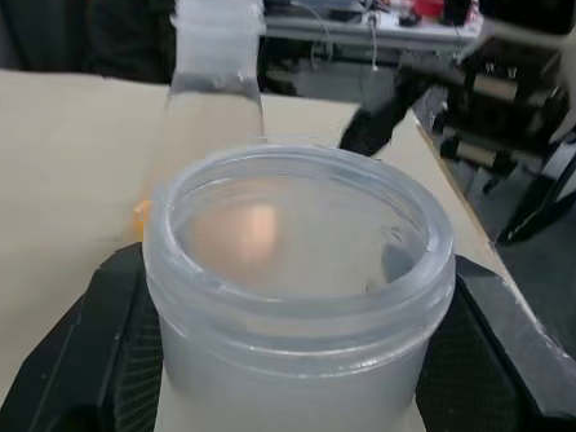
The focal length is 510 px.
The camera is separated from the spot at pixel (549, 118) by 22.5 cm.
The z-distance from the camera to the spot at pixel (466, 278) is 7.6 cm.
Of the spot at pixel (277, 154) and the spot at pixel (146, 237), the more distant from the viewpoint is the spot at pixel (277, 154).
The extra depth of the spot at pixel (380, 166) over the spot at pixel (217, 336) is 2.6 cm.
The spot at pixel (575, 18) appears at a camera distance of 21.3 cm.
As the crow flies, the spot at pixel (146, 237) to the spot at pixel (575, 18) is 21.1 cm.
